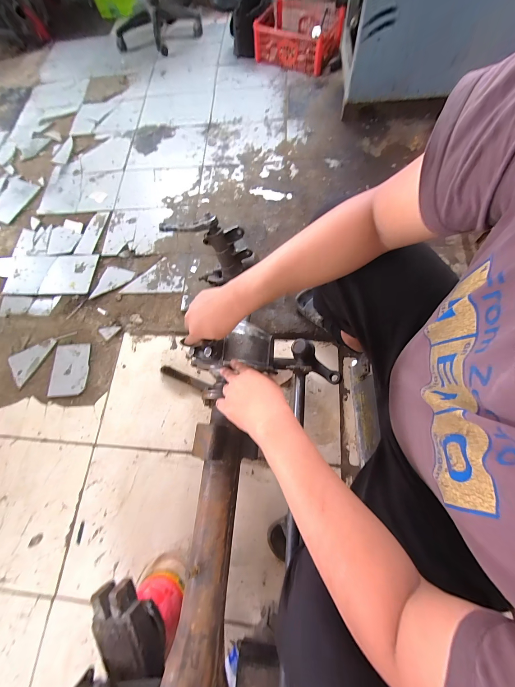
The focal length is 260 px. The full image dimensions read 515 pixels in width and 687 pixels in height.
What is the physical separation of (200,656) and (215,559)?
0.124 metres

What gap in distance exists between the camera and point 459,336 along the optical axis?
257 millimetres

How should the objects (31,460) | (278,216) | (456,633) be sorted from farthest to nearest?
(278,216) → (31,460) → (456,633)

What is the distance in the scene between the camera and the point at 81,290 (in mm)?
1006

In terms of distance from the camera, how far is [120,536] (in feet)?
2.398

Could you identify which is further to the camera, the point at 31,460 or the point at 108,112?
the point at 108,112

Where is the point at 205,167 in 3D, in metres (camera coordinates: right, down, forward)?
(-0.236, -0.799, 1.175)

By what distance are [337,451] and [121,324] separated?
2.846 ft

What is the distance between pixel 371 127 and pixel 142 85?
1.194 meters

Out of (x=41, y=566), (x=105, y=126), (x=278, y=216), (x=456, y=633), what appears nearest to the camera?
(x=456, y=633)

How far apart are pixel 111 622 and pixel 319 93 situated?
1.961 metres

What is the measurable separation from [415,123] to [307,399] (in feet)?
3.993

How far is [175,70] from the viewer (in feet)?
4.391

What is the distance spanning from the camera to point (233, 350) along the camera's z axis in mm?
530

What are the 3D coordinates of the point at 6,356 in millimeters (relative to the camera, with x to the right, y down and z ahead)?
(-881, 47, 907)

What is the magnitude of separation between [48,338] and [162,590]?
866mm

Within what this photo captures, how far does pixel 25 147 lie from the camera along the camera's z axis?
48.38 inches

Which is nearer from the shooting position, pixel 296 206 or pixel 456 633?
pixel 456 633

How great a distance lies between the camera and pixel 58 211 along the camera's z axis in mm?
1114

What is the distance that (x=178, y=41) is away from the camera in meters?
1.374

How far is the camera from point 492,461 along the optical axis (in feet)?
0.624

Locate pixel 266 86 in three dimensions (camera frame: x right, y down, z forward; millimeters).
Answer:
(43, -1203, 1213)

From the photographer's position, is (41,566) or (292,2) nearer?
(41,566)
